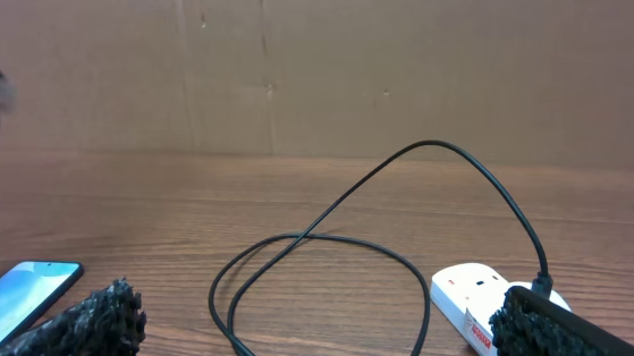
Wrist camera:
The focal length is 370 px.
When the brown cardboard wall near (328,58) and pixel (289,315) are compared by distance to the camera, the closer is pixel (289,315).
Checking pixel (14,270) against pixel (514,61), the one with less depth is pixel (14,270).
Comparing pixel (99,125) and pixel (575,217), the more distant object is pixel (99,125).
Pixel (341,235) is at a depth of 43.9 centimetres.
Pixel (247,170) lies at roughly 60.9 centimetres from the camera.
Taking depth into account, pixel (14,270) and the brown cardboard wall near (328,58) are 47.6 centimetres apart.
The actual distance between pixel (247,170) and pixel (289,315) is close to 32.1 centimetres.
